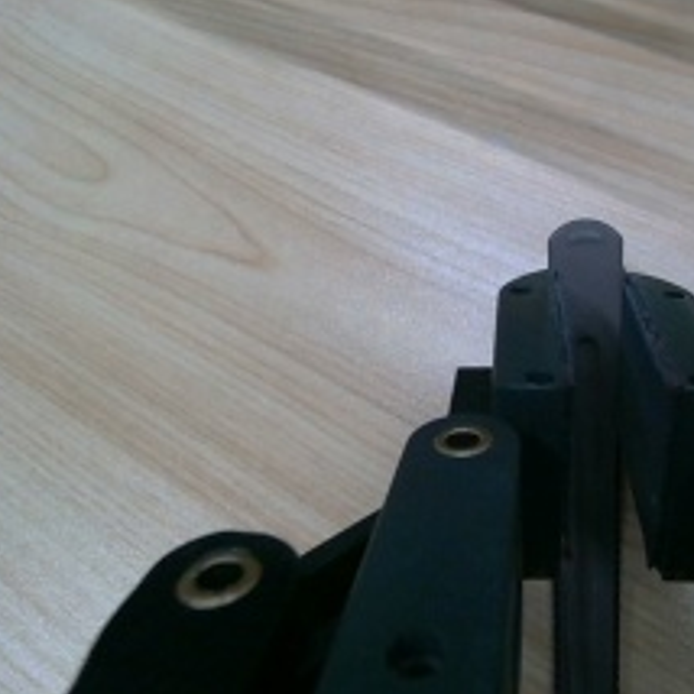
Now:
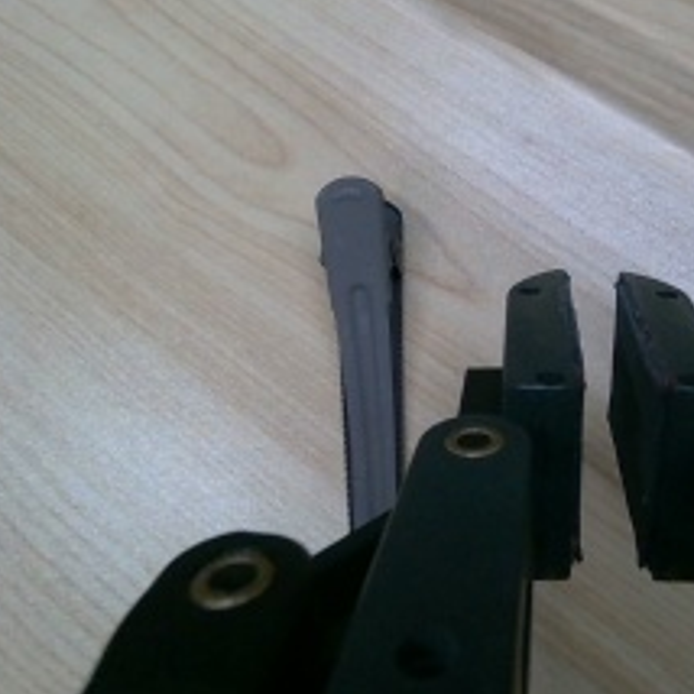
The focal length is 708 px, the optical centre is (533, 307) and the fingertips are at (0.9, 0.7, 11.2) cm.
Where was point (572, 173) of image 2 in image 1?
[363, 160]
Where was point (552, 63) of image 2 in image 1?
[352, 80]
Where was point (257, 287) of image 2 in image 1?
[65, 278]
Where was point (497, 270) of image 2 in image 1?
[289, 243]
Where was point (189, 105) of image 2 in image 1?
[27, 142]
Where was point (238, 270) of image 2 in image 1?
[49, 267]
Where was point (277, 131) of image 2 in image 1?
[102, 154]
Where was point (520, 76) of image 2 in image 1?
[323, 92]
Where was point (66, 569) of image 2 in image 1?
out of view
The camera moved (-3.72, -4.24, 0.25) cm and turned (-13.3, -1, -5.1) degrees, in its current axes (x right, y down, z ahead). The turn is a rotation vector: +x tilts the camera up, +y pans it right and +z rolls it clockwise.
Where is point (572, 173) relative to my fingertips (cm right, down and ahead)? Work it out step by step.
In image 1: (363, 160)
Lens distortion: small
With the camera's turn undone = (363, 160) rotated by (13.3, 1, 5.1) degrees = (385, -38)
Parallax in y = -38 - 173 = -211 px
Pixels from centre = -38 - 307 = -345 px
Depth = (focal length * move down - pixels from centre * move ahead) / parallax = (708 * (-4.24) - (-345) * 0.25) / (-211) = (-3001.92 - (-86.25)) / (-211) = -2915.67 / (-211) = 13.8 cm
Right of the camera = (x - centre x) * depth / focal length = (572 - 533) * 13.8 / 708 = 0.8 cm
Down from the camera = (y - centre y) * depth / focal length = (173 - 307) * 13.8 / 708 = -2.6 cm
From the fingertips = (right, down, depth) - fingertips = (0.8, -2.6, 13.8) - (0.9, 0.7, 11.2) = (-0.1, -3.3, 2.6) cm
Between the fingers? no
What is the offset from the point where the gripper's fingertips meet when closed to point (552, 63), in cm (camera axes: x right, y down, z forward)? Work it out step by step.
In image 1: (352, 80)
Lens distortion: small
With the camera's turn undone = (352, 80) rotated by (13.3, 1, 5.1) degrees = (376, -135)
Parallax in y = -135 - 63 = -198 px
Pixels from centre = -135 - 307 = -442 px
Depth = (focal length * move down - pixels from centre * move ahead) / parallax = (708 * (-4.24) - (-442) * 0.25) / (-198) = (-3001.92 - (-110.5)) / (-198) = -2891.42 / (-198) = 14.6 cm
Right of the camera = (x - centre x) * depth / focal length = (552 - 533) * 14.6 / 708 = 0.4 cm
Down from the camera = (y - centre y) * depth / focal length = (63 - 307) * 14.6 / 708 = -5.0 cm
From the fingertips = (right, down, depth) - fingertips = (0.4, -5.0, 14.6) - (0.9, 0.7, 11.2) = (-0.5, -5.7, 3.4) cm
Between the fingers? no
